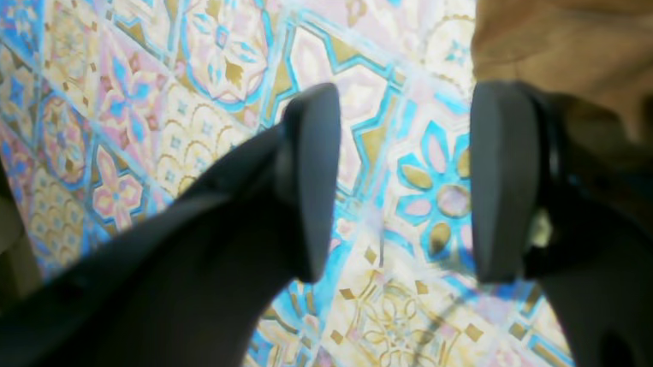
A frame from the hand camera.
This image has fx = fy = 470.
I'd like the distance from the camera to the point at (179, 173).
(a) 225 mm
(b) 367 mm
(b) 367 mm
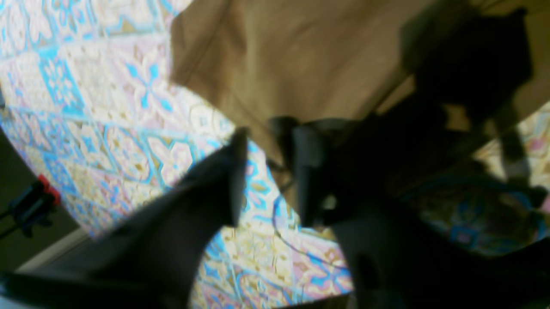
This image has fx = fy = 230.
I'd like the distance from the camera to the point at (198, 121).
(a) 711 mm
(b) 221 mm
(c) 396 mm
(b) 221 mm
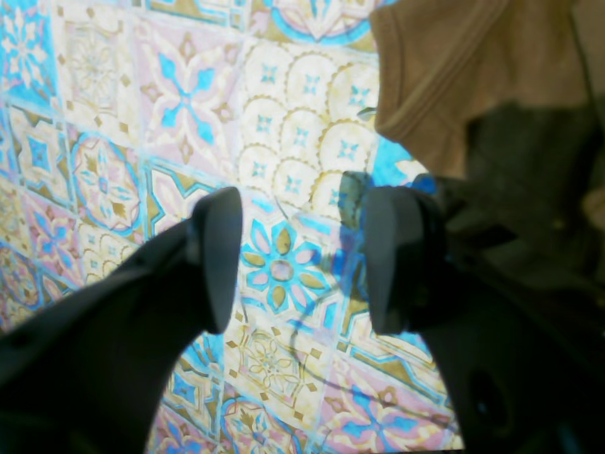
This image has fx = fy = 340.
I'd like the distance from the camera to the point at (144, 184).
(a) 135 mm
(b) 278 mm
(b) 278 mm
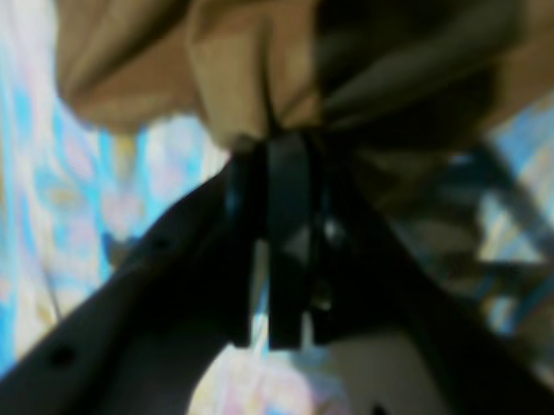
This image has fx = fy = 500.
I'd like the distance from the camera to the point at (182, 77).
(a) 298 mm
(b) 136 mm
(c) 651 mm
(b) 136 mm
